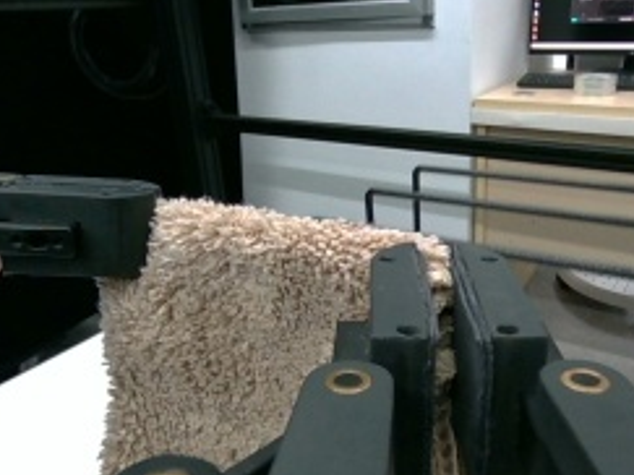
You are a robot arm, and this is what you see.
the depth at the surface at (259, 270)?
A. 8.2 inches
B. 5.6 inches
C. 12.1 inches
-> B.
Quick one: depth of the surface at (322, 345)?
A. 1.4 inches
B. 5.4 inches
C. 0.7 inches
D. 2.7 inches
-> B.
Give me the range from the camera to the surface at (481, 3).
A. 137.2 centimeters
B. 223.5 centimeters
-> A.
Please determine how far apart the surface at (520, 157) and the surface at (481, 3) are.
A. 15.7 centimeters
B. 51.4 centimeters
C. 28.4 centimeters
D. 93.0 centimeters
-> B.
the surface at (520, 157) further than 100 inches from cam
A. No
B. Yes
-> A.
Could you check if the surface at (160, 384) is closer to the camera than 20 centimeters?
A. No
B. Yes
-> B.
